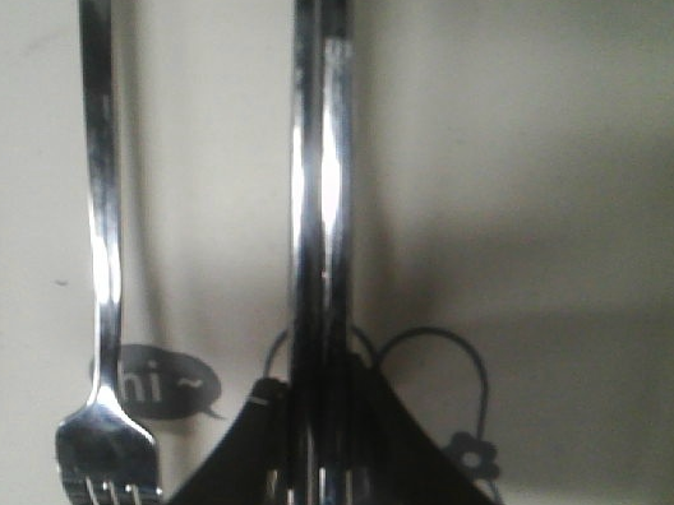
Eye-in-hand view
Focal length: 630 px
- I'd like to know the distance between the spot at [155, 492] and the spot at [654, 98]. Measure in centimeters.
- About 12.6 cm.
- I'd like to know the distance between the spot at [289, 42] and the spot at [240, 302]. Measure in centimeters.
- About 5.5 cm.
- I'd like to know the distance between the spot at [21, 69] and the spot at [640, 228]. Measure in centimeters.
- About 12.8 cm.
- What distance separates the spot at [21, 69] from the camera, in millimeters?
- About 133 mm.
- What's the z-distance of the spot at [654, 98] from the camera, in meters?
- About 0.113 m.
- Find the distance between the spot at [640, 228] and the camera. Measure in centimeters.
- About 11.8 cm.
